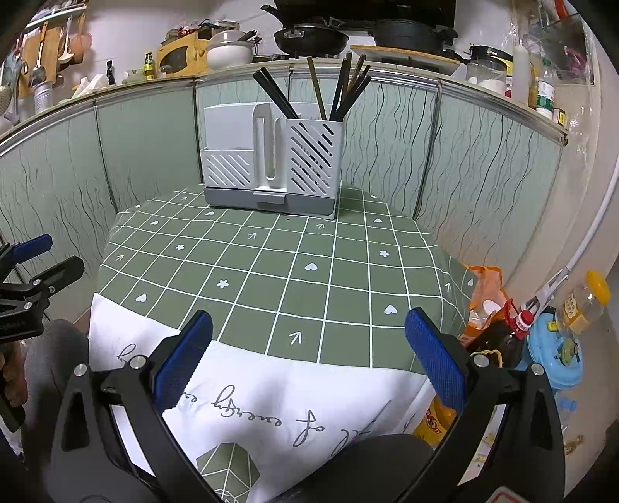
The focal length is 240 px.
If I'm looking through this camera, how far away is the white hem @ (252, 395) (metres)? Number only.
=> 0.165
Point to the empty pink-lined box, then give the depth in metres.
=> not found
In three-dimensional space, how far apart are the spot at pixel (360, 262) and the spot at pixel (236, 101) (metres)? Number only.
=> 0.763
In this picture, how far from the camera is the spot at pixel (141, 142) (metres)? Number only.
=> 0.641
